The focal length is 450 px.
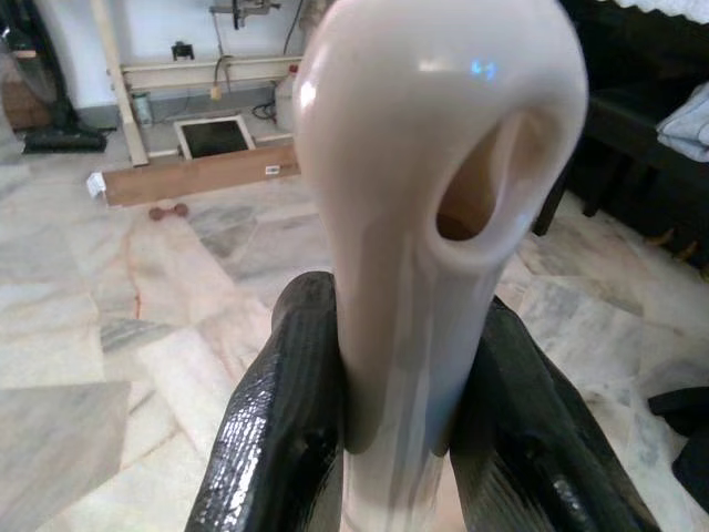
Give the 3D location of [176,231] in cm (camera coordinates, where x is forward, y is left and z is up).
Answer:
(127.0, 52.6, 9.7)

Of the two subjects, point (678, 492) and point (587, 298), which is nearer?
point (678, 492)

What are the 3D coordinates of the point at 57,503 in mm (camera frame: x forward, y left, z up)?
(743, 508, -397)

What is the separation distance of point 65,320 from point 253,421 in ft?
3.795

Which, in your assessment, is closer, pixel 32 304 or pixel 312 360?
pixel 312 360

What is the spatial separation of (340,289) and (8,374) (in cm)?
112.1

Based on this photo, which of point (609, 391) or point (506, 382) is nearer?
point (506, 382)

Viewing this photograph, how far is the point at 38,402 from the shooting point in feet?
2.826

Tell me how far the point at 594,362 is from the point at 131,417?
1.012 m

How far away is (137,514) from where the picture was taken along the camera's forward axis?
2.429 feet

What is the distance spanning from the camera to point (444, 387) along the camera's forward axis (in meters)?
0.066

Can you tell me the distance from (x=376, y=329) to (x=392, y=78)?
3.1 cm

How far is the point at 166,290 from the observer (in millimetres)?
1097

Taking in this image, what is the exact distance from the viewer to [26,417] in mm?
841

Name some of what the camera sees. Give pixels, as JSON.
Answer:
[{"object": "cream broom handle", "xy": [437, 190]}]

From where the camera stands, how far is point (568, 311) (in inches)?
46.49

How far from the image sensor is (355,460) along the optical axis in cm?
8.0

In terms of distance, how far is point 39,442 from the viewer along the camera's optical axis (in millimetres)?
811
